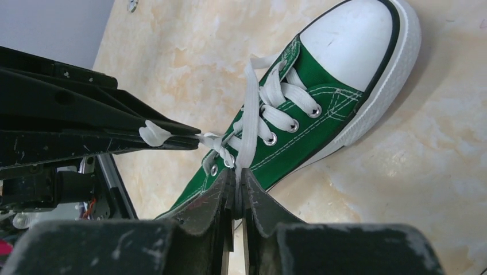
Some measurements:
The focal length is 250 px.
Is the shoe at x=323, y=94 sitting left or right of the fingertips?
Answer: Right.
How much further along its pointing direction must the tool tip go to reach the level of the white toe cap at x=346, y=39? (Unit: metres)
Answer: About 0.066 m.
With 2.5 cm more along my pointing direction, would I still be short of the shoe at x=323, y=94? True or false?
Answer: True.
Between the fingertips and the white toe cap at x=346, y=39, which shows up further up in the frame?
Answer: The white toe cap at x=346, y=39.
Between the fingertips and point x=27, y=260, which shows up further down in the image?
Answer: Point x=27, y=260.
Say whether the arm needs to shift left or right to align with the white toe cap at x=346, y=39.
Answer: Right.
